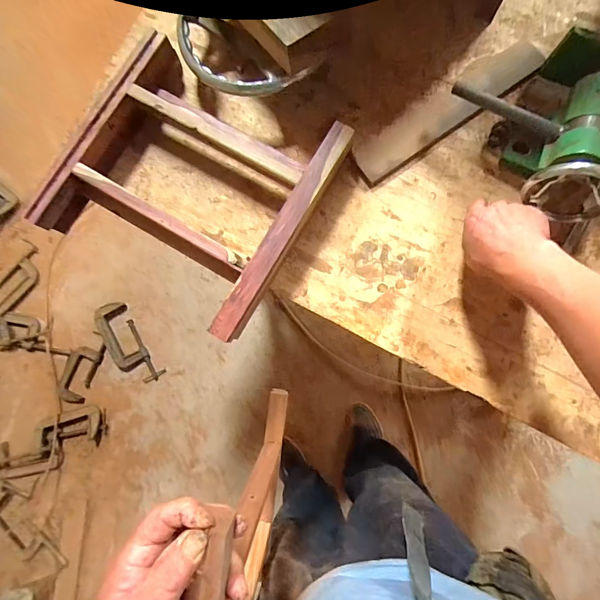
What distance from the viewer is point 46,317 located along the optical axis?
1.25 metres

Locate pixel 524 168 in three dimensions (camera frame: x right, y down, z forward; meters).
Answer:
(0.313, -0.183, 0.508)

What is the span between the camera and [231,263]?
0.47 m

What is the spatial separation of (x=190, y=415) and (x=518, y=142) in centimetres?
115.0

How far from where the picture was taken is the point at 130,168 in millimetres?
552

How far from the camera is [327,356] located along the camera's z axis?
1.21m

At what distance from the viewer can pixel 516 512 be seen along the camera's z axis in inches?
42.48

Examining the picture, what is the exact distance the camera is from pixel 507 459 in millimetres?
1108

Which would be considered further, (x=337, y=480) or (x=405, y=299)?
(x=337, y=480)

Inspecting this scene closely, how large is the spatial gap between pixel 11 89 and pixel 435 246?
1.66m

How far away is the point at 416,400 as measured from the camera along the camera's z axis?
1.17 meters

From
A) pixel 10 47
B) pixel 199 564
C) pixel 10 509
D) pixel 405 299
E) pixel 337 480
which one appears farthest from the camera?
pixel 10 47

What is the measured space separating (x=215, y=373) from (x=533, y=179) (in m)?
1.05

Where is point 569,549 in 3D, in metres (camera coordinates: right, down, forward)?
(0.775, 0.718, 1.049)

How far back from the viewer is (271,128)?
54.8 cm

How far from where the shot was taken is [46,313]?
125.1cm

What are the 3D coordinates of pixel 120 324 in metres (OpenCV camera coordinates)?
(-0.614, 0.082, 1.244)

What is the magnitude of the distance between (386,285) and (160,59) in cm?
45.8

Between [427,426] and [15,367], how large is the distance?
4.600 ft

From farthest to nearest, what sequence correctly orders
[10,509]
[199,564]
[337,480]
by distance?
[10,509], [337,480], [199,564]

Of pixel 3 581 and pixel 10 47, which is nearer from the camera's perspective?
pixel 3 581

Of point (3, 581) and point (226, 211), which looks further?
point (3, 581)

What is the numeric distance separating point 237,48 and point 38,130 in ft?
4.05
